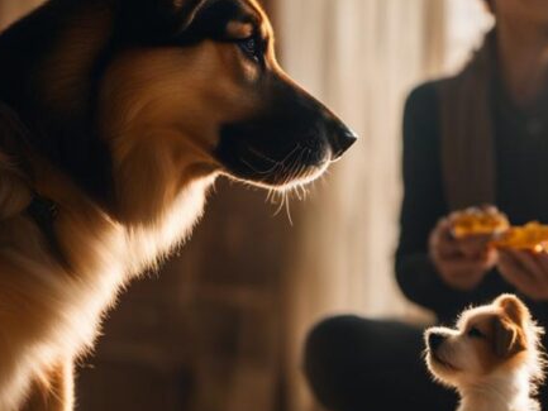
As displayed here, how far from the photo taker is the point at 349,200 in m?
3.29

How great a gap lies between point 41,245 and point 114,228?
0.11m

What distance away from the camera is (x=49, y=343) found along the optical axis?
143 centimetres

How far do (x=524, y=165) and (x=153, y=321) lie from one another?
5.12 feet

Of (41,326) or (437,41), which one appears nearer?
(41,326)

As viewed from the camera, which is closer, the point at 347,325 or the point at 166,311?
the point at 347,325

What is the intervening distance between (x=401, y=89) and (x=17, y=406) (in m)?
1.98

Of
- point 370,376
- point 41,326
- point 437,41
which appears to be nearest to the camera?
point 41,326

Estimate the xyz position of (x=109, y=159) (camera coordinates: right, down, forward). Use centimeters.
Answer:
(-21, -6, 145)

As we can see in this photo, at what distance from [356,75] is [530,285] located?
5.09ft

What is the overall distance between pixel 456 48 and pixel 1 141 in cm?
210

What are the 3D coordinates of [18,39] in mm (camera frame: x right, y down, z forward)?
(-327, -213, 1449)

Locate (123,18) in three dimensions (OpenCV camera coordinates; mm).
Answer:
(-191, -238, 1428)

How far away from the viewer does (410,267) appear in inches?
85.8

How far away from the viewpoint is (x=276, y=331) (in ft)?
11.0

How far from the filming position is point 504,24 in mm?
2289

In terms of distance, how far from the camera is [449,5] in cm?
327

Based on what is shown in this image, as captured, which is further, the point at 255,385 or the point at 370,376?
the point at 255,385

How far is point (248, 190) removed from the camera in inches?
134

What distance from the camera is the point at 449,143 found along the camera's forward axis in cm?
228

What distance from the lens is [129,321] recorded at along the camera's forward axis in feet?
11.4

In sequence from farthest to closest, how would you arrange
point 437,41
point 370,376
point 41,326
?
point 437,41, point 370,376, point 41,326

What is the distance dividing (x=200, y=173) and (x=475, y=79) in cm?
93
